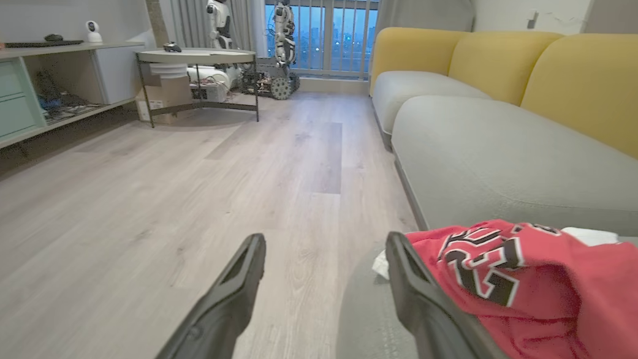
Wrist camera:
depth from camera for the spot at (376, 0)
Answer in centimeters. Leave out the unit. 346.9
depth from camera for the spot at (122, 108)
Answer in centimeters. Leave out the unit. 243.7
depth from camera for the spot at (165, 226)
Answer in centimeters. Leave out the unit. 106.8
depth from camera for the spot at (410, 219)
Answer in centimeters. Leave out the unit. 115.4
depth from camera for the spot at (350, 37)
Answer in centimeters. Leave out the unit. 365.1
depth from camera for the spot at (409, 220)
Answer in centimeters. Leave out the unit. 114.6
